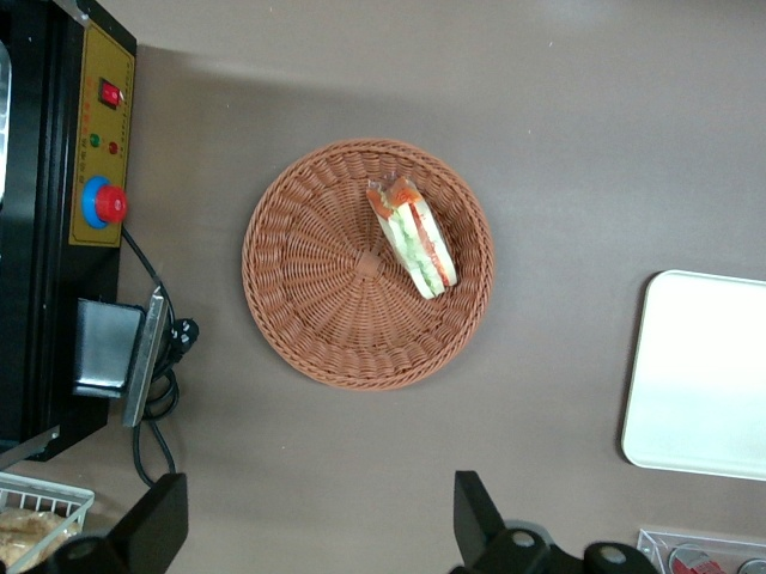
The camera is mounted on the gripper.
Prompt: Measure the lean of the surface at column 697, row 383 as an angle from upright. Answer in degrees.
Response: 90°.

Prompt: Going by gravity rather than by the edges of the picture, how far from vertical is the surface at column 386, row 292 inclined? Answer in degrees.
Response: 86°.

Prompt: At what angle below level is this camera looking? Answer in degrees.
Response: 87°.

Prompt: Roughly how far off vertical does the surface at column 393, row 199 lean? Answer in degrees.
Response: 22°.

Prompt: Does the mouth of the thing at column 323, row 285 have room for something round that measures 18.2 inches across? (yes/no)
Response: No.

